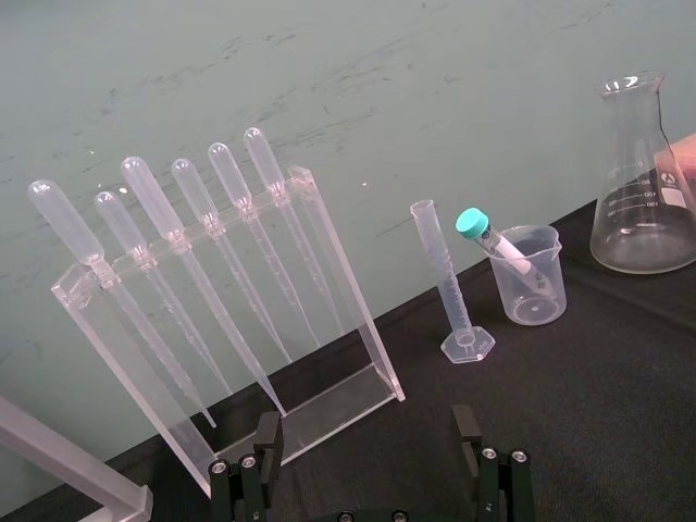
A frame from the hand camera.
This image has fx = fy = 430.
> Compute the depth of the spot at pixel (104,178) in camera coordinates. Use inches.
Around 20.7 in.
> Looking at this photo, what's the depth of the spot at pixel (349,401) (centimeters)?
About 32.8 cm from the camera.
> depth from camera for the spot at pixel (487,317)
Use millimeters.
I'd estimate 355 mm.
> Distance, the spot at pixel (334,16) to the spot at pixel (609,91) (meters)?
I'd say 0.371 m.
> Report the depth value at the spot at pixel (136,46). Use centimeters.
Somewhere near 49.4 cm.
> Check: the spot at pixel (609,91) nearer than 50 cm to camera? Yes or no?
Yes
